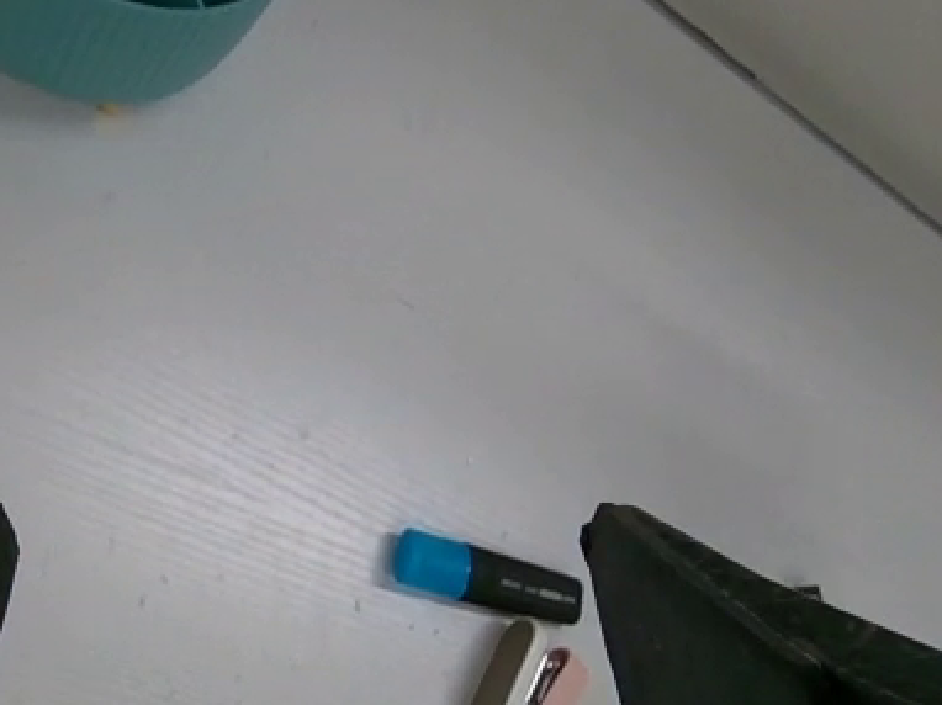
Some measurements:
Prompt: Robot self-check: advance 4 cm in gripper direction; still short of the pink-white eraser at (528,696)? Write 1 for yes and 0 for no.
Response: 1

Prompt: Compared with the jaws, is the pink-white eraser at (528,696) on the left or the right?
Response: right

